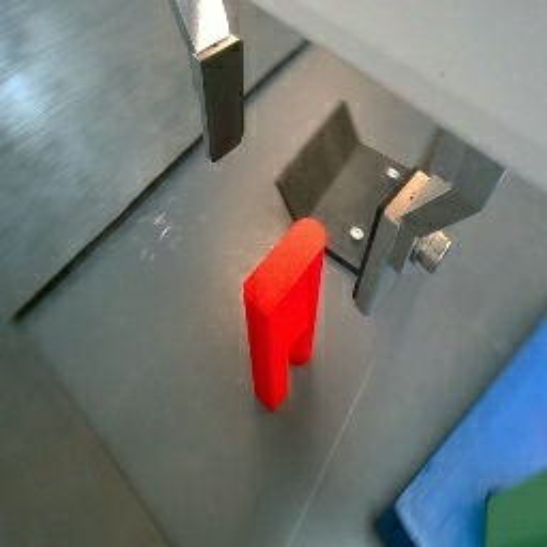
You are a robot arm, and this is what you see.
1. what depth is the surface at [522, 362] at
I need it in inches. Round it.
~8 inches
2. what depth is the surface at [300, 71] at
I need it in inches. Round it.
~18 inches
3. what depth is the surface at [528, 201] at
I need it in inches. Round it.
~13 inches
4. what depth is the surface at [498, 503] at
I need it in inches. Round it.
~6 inches
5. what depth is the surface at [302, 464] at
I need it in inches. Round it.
~9 inches
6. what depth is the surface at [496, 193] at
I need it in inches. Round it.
~13 inches
